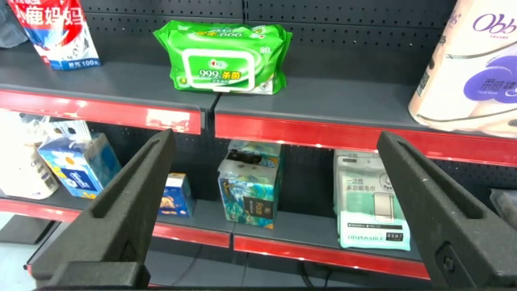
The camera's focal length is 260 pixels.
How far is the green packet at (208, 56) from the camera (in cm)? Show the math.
Real span ≈ 18.4 cm
Edges: (169, 55), (282, 60)
Span in the image = sqrt((282 - 169)^2 + (60 - 55)^2) = 113 px
Depth = focal length * real span / span in the image = 260 * 18.4 / 113 = 42.3 cm
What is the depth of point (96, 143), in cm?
67.4
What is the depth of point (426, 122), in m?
0.403
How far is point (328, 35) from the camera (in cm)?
59.4
